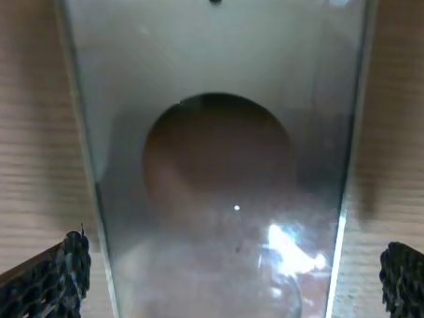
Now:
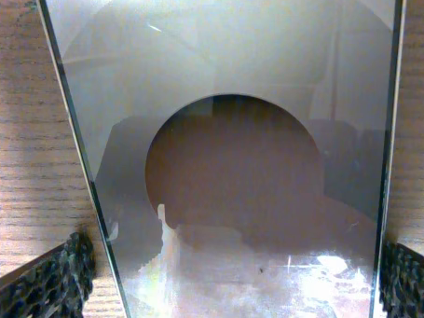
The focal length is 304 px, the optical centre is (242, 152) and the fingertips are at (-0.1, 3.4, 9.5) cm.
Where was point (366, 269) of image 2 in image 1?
[327, 252]
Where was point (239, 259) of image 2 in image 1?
[219, 241]
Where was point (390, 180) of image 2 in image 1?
[353, 167]
